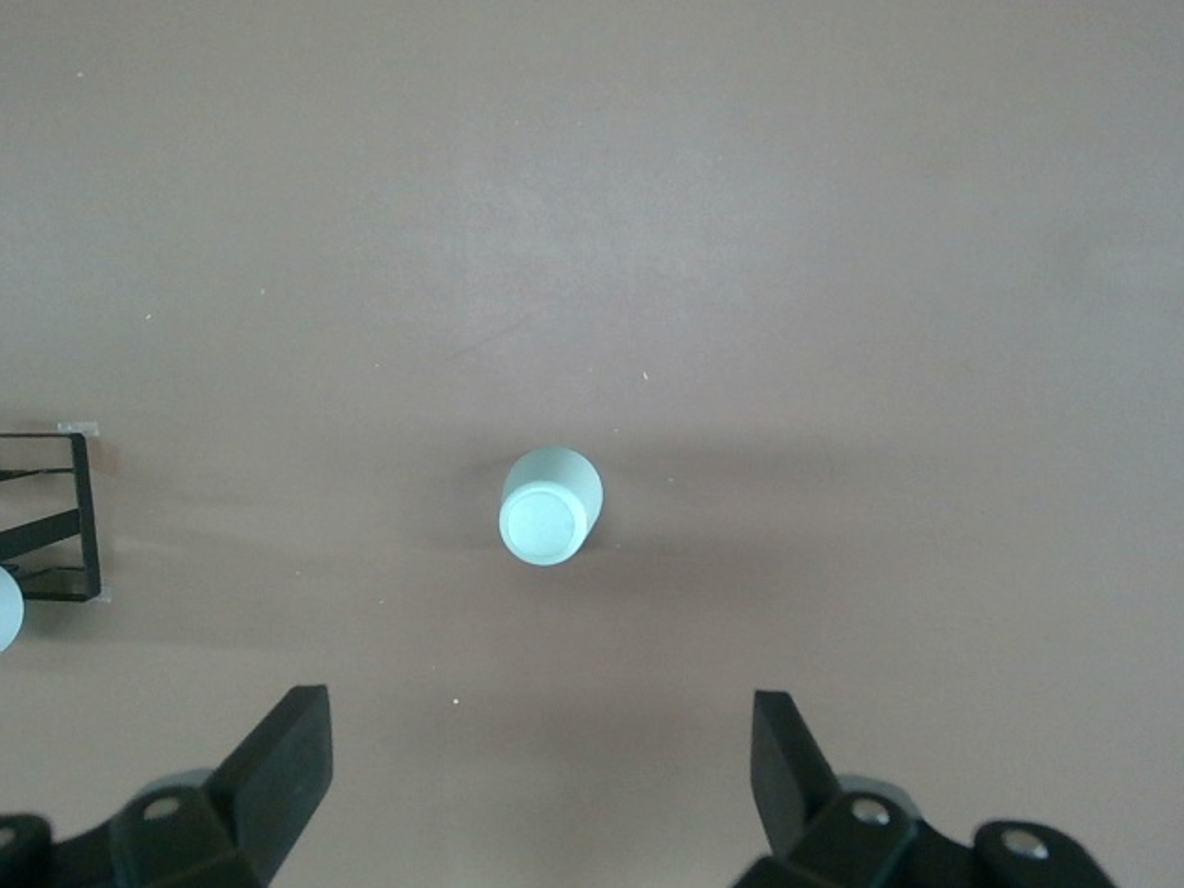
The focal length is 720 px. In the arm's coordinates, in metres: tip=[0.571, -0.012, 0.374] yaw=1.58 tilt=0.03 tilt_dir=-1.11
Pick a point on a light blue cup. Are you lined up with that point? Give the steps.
Light blue cup: at (552, 494)
Going straight down, the gripper lands at: (592, 461)
Offset right in the image ≈ -0.023 m
Offset up in the image ≈ -0.009 m
Image right, in the arm's axes = (cos(yaw), sin(yaw)) = (cos(1.58), sin(1.58)) = (-0.009, 1.000)
Image up, in the arm's axes = (-sin(yaw), cos(yaw)) = (-1.000, -0.009)
Move = offset right * image right + offset up * image up = -0.023 * (-0.009, 1.000) + (-0.009) * (-1.000, -0.009) = (0.009, -0.023) m
Target = tip + move = (0.571, -0.012) + (0.009, -0.023) = (0.580, -0.035) m
Distance to move = sqrt(0.009^2 + (-0.023)^2) = 0.025 m
Lined up (within 0.02 m)? 0.025 >= 0.02, so no
